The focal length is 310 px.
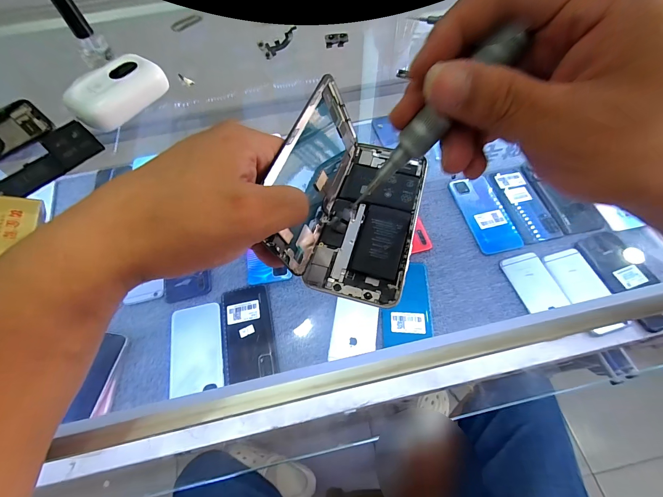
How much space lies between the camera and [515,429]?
19.82 inches

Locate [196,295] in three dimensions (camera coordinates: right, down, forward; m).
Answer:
(-0.220, 0.076, 0.513)

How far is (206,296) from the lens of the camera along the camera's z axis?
1.686ft

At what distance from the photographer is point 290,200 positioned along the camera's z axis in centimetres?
16.3

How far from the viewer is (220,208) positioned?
0.463 ft

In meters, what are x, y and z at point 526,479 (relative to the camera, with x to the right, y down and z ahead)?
(0.283, 0.336, 0.459)

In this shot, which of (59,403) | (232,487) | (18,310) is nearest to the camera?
(18,310)

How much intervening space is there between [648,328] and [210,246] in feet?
2.009

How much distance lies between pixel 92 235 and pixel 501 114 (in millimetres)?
183

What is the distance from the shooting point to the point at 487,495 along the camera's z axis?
0.475m

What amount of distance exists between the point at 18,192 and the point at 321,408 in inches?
15.90

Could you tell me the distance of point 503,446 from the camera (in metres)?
0.499

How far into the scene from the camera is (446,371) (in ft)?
1.552

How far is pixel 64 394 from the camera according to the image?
0.157 metres

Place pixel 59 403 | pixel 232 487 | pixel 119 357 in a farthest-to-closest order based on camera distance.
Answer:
pixel 232 487, pixel 119 357, pixel 59 403

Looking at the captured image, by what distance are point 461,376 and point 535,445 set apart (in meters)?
0.165

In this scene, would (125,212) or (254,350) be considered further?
(254,350)

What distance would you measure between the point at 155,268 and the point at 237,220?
0.044m

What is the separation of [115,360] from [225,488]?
0.907ft

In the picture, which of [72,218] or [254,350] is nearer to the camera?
[72,218]

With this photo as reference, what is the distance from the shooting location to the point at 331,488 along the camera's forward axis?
89.8 cm

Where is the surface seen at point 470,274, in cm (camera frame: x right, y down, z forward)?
(22.7, 4.2, 51.4)
